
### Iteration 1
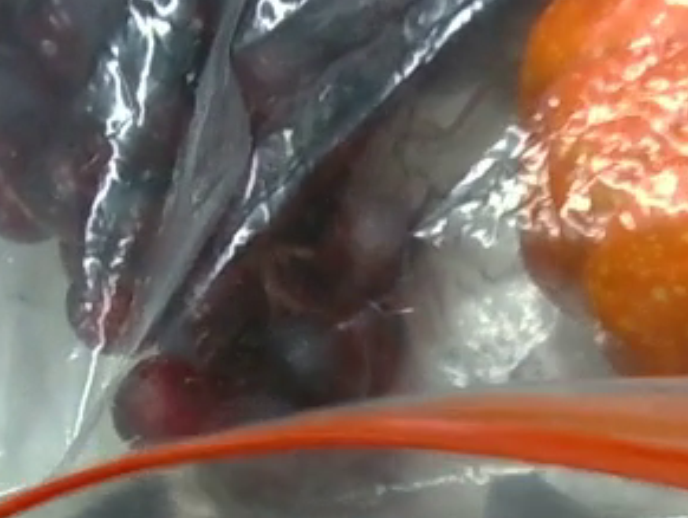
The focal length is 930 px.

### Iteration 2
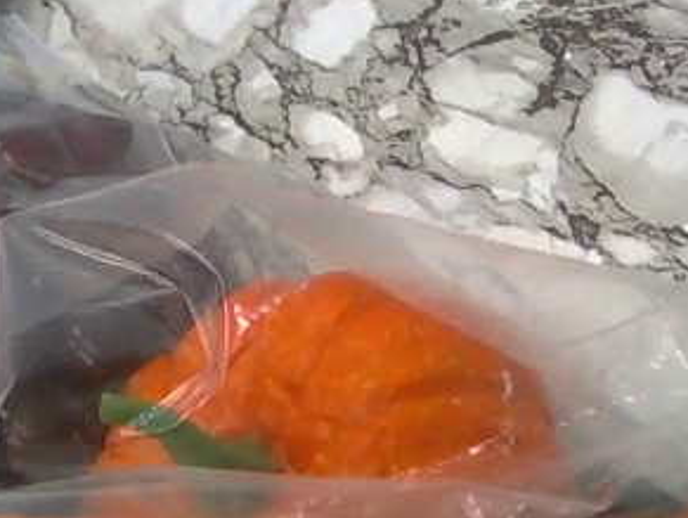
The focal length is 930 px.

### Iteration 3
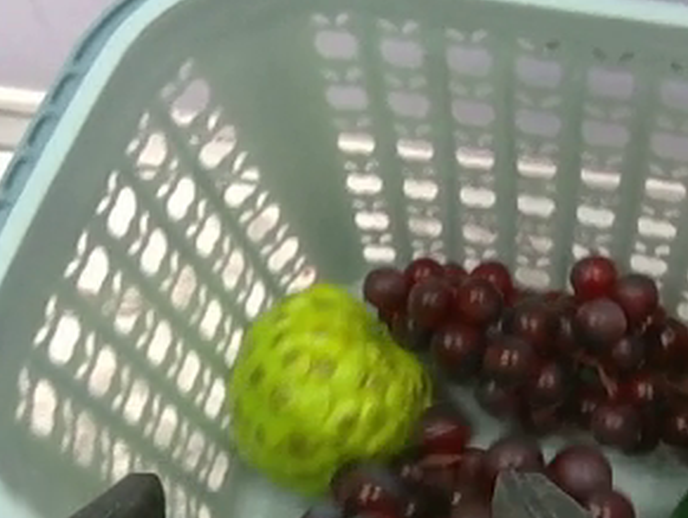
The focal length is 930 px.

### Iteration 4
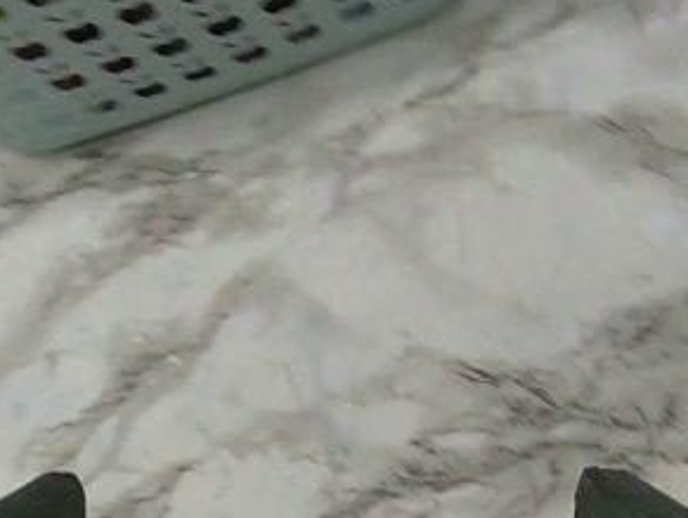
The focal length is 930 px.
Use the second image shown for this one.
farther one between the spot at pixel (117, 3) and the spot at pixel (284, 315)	spot at pixel (117, 3)
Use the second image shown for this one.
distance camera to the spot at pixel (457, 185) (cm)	19
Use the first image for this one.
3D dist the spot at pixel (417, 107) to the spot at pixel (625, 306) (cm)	4
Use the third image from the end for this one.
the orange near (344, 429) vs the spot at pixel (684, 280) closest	orange near (344, 429)
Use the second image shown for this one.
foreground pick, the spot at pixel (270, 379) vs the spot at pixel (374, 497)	spot at pixel (374, 497)
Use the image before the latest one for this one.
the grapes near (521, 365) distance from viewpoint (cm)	33
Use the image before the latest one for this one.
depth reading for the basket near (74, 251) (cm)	27
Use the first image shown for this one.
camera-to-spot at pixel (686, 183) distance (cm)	11
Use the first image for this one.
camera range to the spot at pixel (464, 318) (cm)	17
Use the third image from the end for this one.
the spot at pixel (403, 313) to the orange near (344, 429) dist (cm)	2
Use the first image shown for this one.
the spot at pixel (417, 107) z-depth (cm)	14
